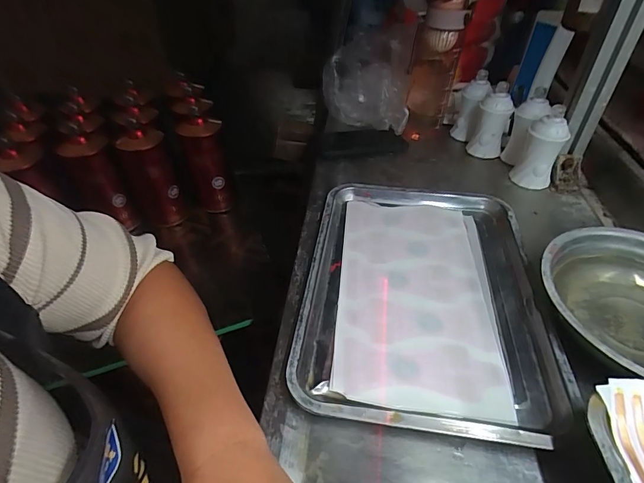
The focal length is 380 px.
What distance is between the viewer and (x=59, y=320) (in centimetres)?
27.7

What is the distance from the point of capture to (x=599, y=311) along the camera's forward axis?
40.7cm

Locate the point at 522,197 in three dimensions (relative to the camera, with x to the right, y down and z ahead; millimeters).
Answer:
(313, -69, 588)

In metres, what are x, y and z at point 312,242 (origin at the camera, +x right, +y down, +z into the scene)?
(-0.012, 0.001, 0.491)

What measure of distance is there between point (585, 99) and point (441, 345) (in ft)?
1.40

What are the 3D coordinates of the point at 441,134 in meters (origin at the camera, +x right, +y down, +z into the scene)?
(0.232, -0.209, 0.732)

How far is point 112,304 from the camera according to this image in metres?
0.29

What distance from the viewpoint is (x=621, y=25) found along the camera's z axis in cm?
47.1

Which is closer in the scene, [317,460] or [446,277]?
[317,460]

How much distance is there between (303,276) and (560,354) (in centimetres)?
27.3

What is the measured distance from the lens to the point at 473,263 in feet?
1.54

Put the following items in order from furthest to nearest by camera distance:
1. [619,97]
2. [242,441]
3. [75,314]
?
[619,97]
[75,314]
[242,441]

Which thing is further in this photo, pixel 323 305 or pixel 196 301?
pixel 323 305

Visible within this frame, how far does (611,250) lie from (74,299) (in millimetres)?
542

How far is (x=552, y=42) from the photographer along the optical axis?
70.0 cm

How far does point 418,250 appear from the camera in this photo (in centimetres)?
48.4

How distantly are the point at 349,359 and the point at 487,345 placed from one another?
14.2 centimetres

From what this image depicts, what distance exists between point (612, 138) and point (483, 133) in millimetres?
198

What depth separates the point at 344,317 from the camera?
0.41 metres

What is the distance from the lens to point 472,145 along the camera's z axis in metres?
0.67

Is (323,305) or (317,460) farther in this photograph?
(323,305)

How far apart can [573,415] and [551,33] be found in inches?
27.69

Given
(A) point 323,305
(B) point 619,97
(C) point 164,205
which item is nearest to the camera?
(A) point 323,305
